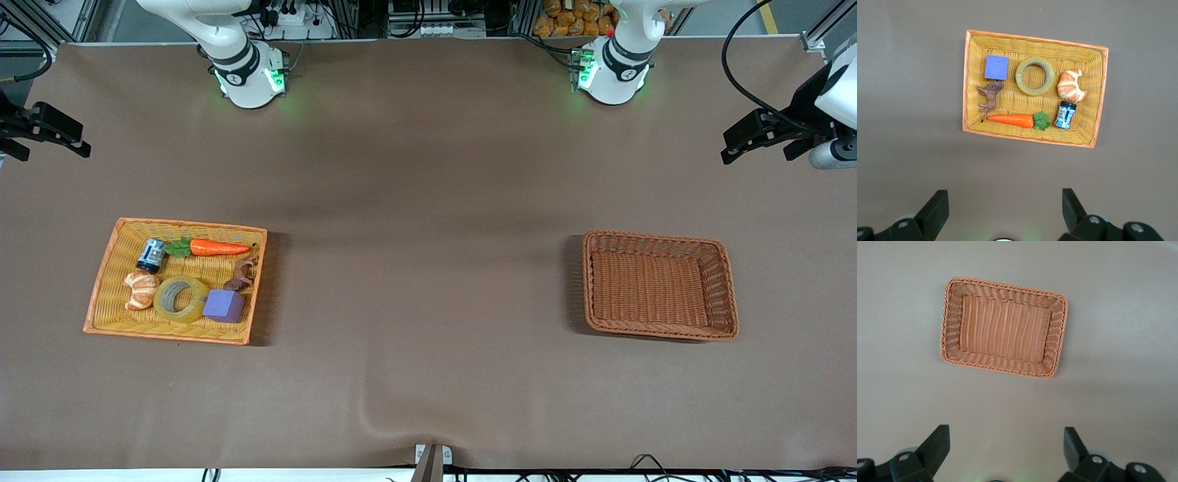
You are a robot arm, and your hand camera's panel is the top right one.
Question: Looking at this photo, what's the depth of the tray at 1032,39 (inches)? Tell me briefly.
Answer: The camera is 20.0 in from the tray at 1032,39.

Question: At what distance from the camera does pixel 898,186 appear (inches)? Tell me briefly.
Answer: About 25.1 in from the camera.

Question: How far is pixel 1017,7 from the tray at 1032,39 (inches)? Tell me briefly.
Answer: Roughly 5.4 in.

